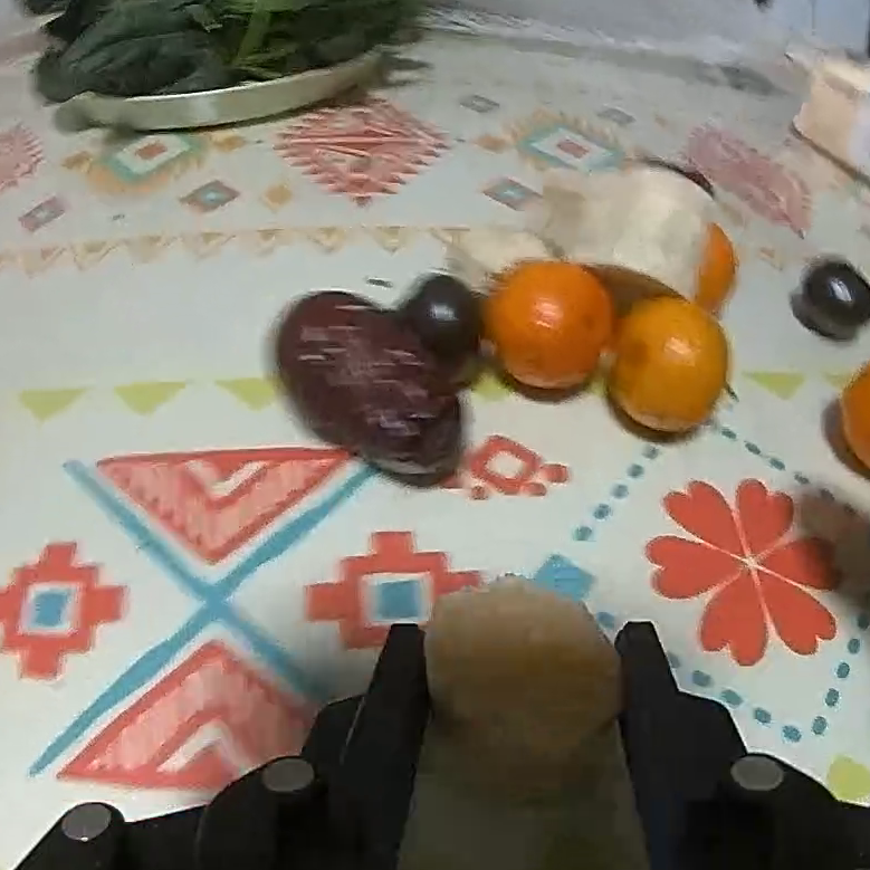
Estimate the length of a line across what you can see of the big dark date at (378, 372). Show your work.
True size: about 3.0 cm
Edge pixels: (341, 446), (404, 322)
Size in pixels = sqrt((404 - 341)^2 + (446 - 322)^2) = 139 px
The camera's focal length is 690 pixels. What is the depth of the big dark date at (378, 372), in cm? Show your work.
Depth = focal length * true size / size in pixels = 690 * 3.0 / 139 = 14.9 cm
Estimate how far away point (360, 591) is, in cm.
13.9
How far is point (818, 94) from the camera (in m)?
0.32
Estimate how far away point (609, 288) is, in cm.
17.2
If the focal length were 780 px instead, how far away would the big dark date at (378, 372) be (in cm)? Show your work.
Depth = focal length * true size / size in pixels = 780 * 3.0 / 139 = 16.8 cm
